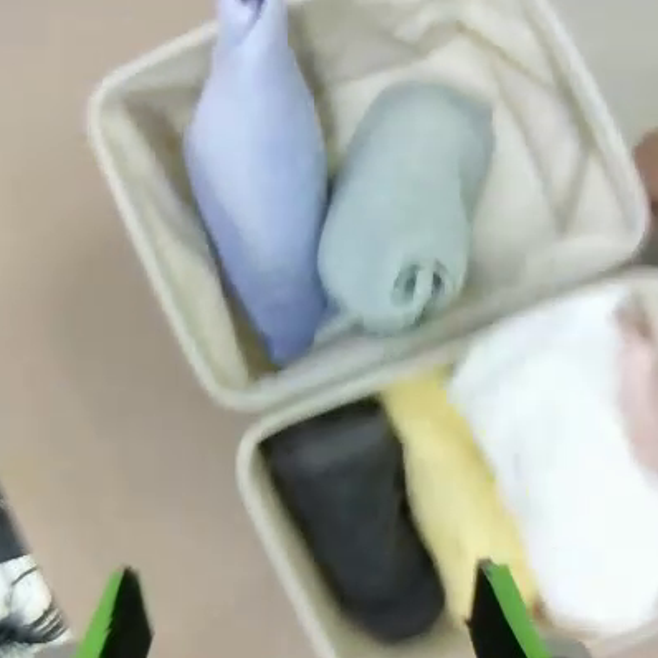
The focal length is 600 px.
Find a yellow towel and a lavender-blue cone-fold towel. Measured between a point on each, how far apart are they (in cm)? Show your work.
Yellow towel: pixel (467, 526), depth: about 38.3 cm
Lavender-blue cone-fold towel: pixel (257, 166), depth: about 31.3 cm
Gap across the image: about 25.0 cm
Depth gap = 38.3 - 31.3 = 7.0 cm
Total distance = sqrt(gap across the image^2 + depth gap^2) = sqrt(25.0^2 + 7.0^2) = 26.0 cm
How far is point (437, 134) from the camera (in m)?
0.370
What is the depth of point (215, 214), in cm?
36.6
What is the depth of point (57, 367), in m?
0.488
